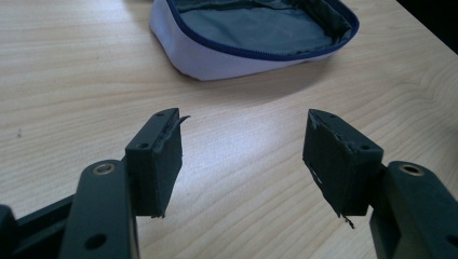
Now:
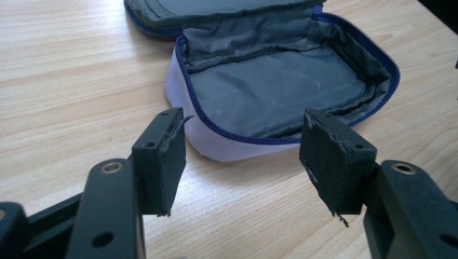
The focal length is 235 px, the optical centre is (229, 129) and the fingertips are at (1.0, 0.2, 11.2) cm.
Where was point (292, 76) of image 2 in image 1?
[267, 26]
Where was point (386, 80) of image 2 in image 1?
[348, 30]
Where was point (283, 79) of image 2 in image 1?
[259, 27]
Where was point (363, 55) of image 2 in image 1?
[329, 11]
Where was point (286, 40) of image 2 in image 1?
out of view
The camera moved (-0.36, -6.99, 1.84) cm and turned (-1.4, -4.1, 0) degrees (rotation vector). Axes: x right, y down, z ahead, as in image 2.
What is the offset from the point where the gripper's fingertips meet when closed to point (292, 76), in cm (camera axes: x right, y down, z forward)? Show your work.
Match in image 1: (267, 26)
Lens distortion: small
Without the rotation = (267, 26) rotated by (1.4, 4.1, 0) degrees = (285, 18)
Parallax in y = 18 - 76 = -58 px
Pixels from centre = 18 - 129 = -111 px
Depth = (focal length * move down - pixels from centre * move ahead) / parallax = (235 * (-6.99) - (-111) * 1.84) / (-58) = (-1642.65 - (-204.24)) / (-58) = -1438.41 / (-58) = 24.8 cm
Right of the camera = (x - centre x) * depth / focal length = (292 - 229) * 24.8 / 235 = 6.6 cm
Down from the camera = (y - centre y) * depth / focal length = (76 - 129) * 24.8 / 235 = -5.6 cm
From the fingertips = (right, down, depth) - fingertips = (6.6, -5.6, 24.8) - (1.0, 0.2, 11.2) = (5.6, -5.8, 13.6) cm
Would the fingertips close on that exact spot? no
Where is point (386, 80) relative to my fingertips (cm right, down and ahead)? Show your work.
Match in image 1: (348, 30)
Lens distortion: small
Without the rotation = (348, 30) rotated by (1.4, 4.1, 0) degrees = (371, 19)
Parallax in y = 19 - 80 = -61 px
Pixels from centre = 19 - 129 = -110 px
Depth = (focal length * move down - pixels from centre * move ahead) / parallax = (235 * (-6.99) - (-110) * 1.84) / (-61) = (-1642.65 - (-202.4)) / (-61) = -1440.25 / (-61) = 23.6 cm
Right of the camera: about 15.9 cm
Down from the camera: about -5.0 cm
From the fingertips = (right, down, depth) - fingertips = (15.9, -5.0, 23.6) - (1.0, 0.2, 11.2) = (14.9, -5.2, 12.4) cm
Would the fingertips close on that exact spot? no
